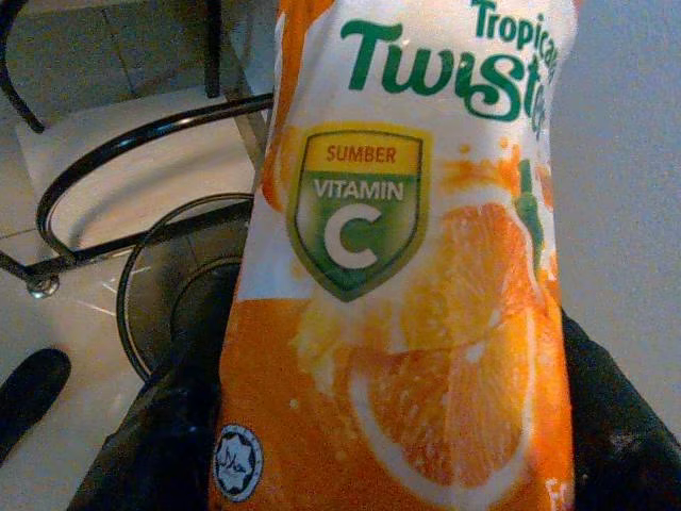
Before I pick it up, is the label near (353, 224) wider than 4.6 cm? No
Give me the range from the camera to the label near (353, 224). About 2.4 in
